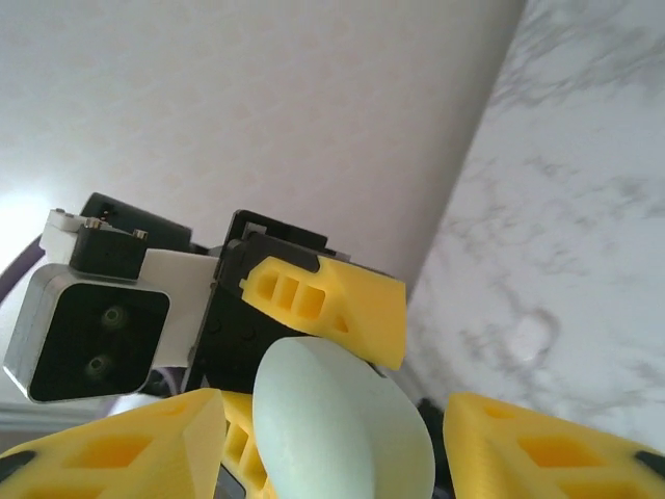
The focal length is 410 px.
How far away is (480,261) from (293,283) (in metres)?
0.523

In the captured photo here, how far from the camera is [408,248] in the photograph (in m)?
0.804

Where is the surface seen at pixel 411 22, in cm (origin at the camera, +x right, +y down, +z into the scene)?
(13.0, -37.8, 66.9)

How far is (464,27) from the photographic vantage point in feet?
2.283

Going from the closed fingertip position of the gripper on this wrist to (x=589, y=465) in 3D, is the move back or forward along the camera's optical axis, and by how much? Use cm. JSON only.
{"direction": "back", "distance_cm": 2.9}

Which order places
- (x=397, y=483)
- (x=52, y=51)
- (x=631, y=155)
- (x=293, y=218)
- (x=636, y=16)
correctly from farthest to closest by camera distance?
1. (x=293, y=218)
2. (x=52, y=51)
3. (x=636, y=16)
4. (x=631, y=155)
5. (x=397, y=483)

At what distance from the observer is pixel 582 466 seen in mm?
66

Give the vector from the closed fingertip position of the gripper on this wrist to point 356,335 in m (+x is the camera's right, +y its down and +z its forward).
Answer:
(0.006, -0.012, 0.021)

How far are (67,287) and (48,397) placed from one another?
0.036 m

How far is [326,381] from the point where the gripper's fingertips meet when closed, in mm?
7

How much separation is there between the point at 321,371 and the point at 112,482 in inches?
2.03

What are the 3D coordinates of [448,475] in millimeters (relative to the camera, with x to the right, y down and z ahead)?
(153, 294, 537)

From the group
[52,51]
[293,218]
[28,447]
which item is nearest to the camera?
[28,447]

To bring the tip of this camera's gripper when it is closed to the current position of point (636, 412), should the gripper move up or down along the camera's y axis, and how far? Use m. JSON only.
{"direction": "down", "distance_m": 0.107}

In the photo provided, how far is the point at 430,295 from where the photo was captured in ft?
2.332

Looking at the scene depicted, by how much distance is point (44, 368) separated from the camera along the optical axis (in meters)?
0.126

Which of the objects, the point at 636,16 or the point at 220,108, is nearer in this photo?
the point at 636,16

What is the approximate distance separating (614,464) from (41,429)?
2.916ft

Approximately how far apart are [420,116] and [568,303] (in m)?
0.417

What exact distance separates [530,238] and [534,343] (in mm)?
134

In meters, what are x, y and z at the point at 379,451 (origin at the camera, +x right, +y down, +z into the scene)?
(0.010, 0.042, 0.085)

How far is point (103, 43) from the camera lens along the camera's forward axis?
557 millimetres

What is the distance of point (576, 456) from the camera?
2.66 inches

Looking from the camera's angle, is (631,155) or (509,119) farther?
(509,119)

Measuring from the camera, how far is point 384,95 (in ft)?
2.280

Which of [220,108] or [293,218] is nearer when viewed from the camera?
[220,108]

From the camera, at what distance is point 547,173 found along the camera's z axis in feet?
1.715
